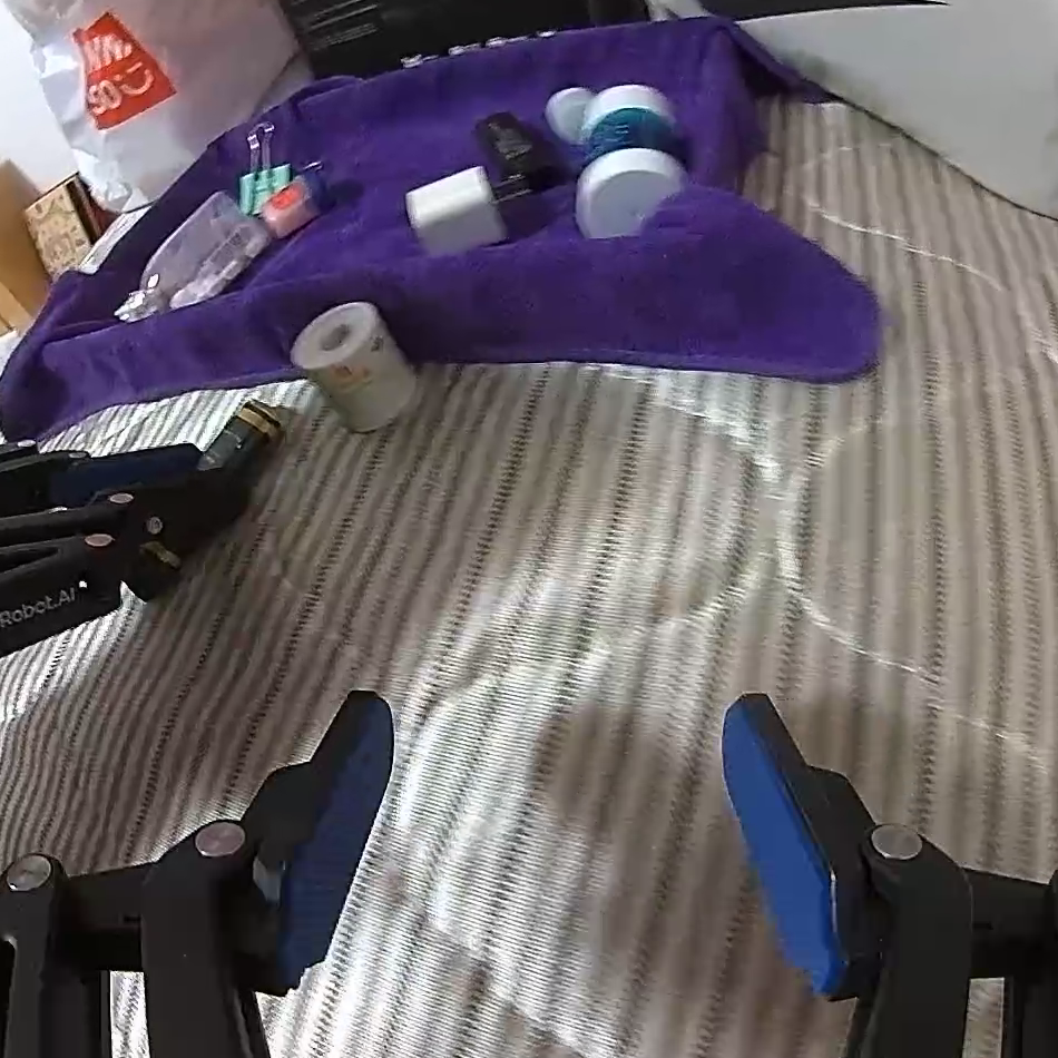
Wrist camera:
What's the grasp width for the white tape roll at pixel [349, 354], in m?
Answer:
0.026 m
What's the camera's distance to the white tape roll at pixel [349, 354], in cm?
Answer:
18.9 cm
